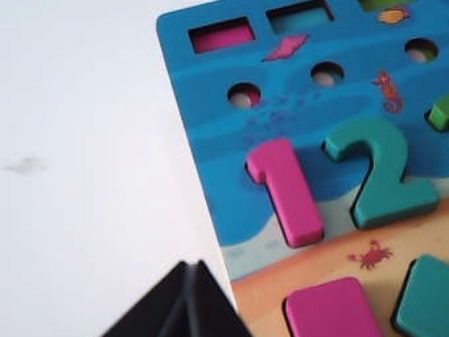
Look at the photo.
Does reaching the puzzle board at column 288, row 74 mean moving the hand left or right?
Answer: right
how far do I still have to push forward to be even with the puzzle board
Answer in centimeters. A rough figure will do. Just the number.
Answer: 11
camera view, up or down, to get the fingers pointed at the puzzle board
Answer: up
